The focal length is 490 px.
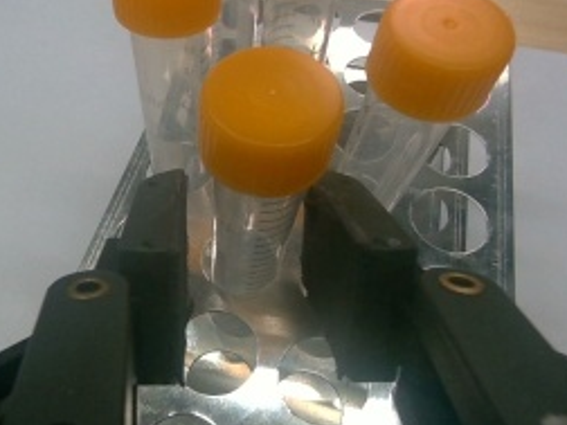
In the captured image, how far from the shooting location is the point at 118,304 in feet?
0.21

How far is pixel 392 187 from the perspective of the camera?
0.10 metres

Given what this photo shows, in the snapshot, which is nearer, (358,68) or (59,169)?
(358,68)

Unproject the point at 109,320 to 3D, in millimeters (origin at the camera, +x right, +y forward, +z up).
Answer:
(-22, 60, -14)

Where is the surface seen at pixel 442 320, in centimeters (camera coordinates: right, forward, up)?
(2.0, 6.8, -1.4)

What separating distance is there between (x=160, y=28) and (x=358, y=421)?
0.279ft

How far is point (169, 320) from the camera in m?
0.07

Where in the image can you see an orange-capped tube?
(264, 160)

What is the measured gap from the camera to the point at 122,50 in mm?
262

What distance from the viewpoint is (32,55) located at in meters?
0.26

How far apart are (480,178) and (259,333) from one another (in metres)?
0.07

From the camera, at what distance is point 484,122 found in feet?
0.49

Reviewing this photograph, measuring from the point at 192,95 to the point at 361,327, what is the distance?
5.3 centimetres

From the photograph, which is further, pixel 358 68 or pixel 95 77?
pixel 95 77

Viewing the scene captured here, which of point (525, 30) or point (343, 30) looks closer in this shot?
point (343, 30)

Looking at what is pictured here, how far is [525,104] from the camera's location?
0.26 metres

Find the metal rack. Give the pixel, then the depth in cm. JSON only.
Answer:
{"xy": [480, 185], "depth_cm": 13.5}

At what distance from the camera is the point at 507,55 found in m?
0.08

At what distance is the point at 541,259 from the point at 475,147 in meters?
0.09
